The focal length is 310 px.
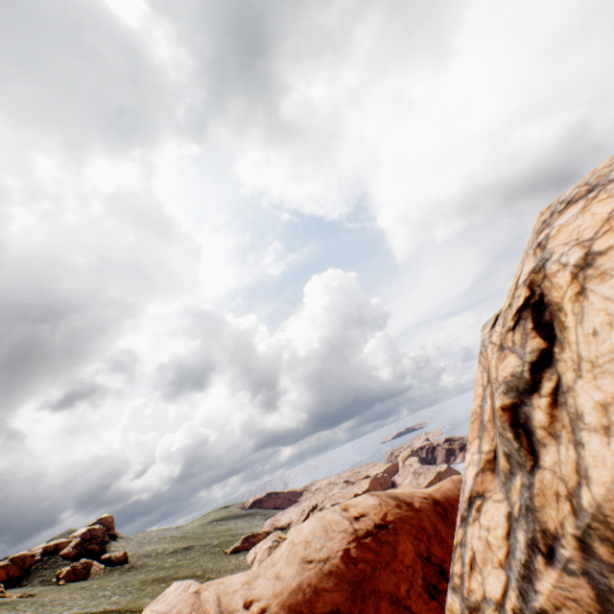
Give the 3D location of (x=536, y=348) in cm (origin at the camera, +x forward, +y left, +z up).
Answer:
(668, -500, -91)

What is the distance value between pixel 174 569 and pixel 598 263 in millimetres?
91325

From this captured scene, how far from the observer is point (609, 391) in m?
4.96

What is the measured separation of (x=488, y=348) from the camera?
842 cm

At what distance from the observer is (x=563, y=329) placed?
6047 mm

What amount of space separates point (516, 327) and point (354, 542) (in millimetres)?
10672

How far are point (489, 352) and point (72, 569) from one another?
3792 inches

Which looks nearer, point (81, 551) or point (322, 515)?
point (322, 515)

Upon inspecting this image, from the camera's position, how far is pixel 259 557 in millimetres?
59031

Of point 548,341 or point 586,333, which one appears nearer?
point 586,333

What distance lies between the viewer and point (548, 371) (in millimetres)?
6324

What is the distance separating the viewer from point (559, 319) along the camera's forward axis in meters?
6.20

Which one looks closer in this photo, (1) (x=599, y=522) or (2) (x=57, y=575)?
(1) (x=599, y=522)

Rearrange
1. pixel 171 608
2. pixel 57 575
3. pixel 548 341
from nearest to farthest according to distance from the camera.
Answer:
pixel 548 341, pixel 171 608, pixel 57 575

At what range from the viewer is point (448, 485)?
1555cm

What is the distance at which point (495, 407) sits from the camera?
729cm

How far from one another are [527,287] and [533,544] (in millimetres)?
5230

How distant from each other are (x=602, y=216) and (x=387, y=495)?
1367cm

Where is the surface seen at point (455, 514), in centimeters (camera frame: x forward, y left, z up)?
(1400, -676, -947)

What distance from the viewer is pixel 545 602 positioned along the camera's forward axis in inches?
203

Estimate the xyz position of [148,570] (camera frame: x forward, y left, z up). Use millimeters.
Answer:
(67500, 34910, -57902)

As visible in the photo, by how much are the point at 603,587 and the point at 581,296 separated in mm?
4565

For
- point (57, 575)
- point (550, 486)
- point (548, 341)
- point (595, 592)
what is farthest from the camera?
point (57, 575)
